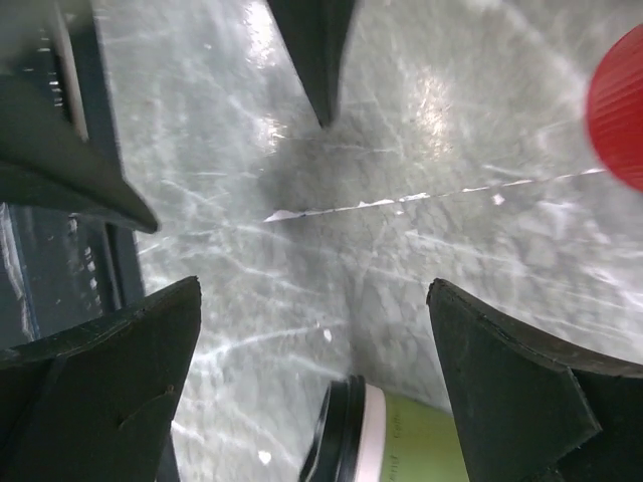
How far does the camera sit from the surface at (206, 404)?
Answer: 29.4 centimetres.
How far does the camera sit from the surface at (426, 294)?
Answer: 26.0 centimetres.
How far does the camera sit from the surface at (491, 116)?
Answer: 24.3 centimetres.
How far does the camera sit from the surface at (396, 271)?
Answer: 26.2 centimetres.
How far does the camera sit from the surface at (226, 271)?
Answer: 28.2 centimetres.
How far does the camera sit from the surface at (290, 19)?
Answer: 13.3 centimetres.
